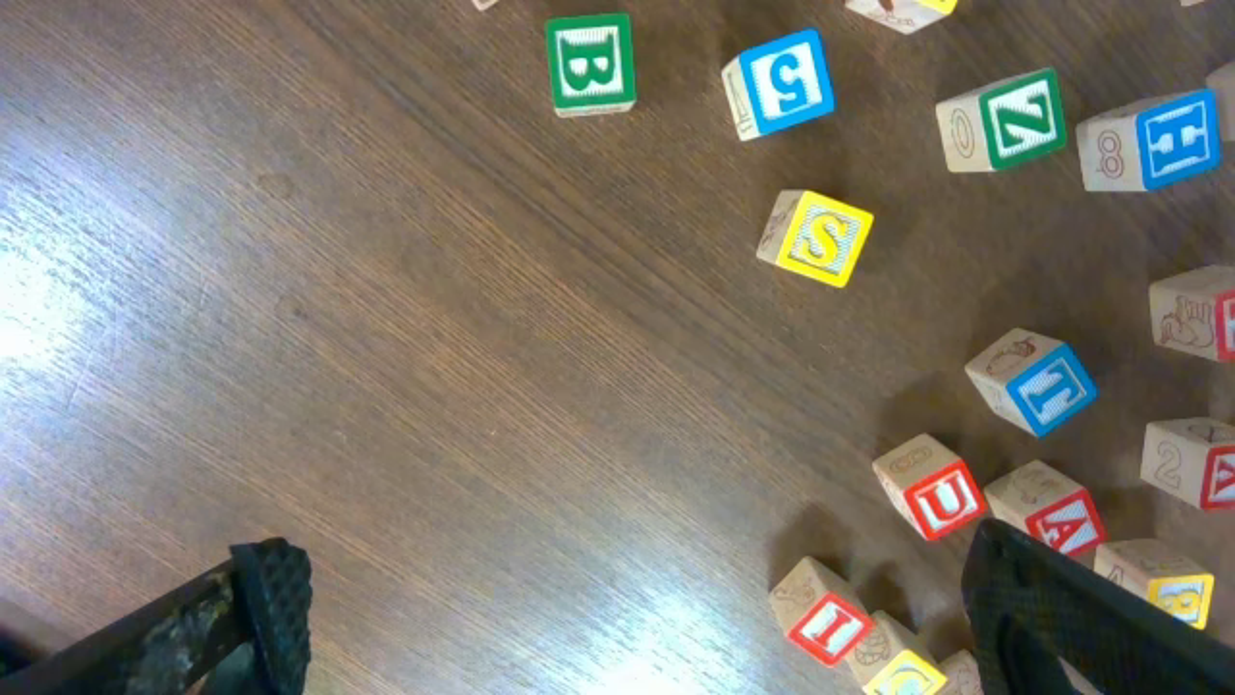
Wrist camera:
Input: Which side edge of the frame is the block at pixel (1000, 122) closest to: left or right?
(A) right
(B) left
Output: A
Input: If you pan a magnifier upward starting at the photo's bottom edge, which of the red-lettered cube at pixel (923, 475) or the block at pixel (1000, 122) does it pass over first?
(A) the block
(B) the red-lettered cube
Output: B
